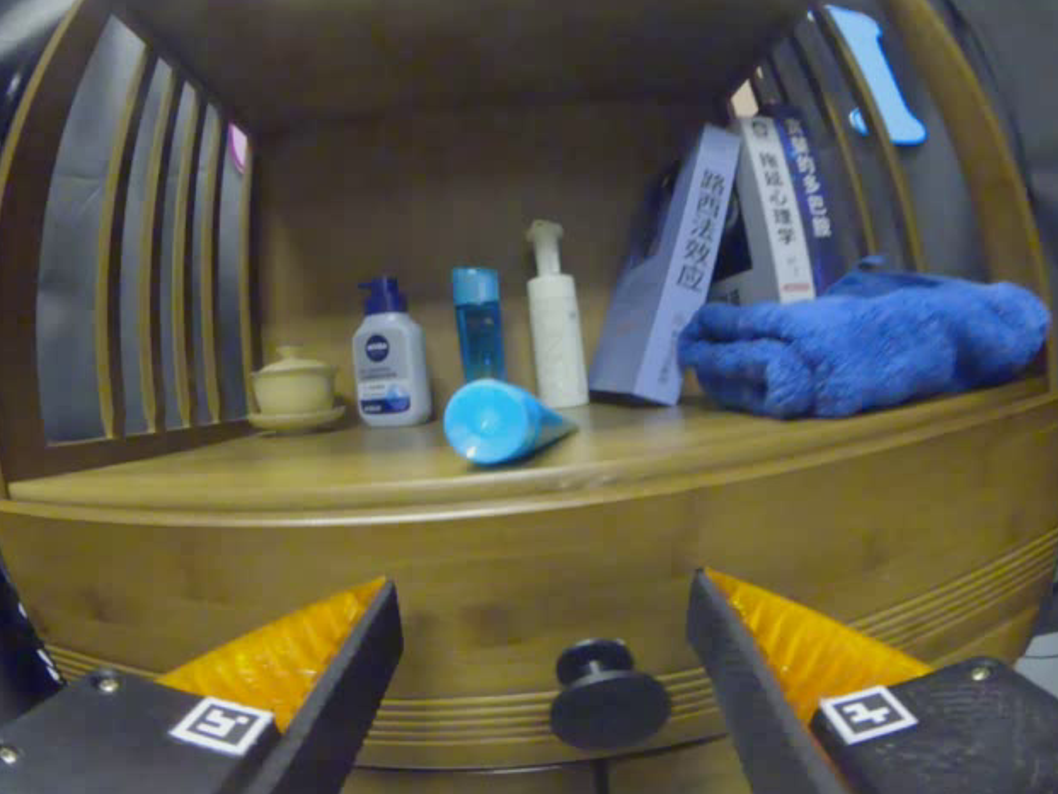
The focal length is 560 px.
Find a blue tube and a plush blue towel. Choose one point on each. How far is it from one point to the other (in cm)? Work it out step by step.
Blue tube: pixel (501, 425), depth: about 19.5 cm
Plush blue towel: pixel (902, 336), depth: about 20.4 cm
Gap in the image plane: about 17.2 cm
Depth gap = 20.4 - 19.5 = 0.9 cm
Distance = sqrt(gap in the image plane^2 + depth gap^2) = sqrt(17.2^2 + 0.9^2) = 17.2 cm
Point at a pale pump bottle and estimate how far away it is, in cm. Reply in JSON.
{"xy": [554, 302], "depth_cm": 47.6}
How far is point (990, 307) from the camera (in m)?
0.201
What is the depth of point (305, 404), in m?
0.426
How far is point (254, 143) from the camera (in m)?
0.497
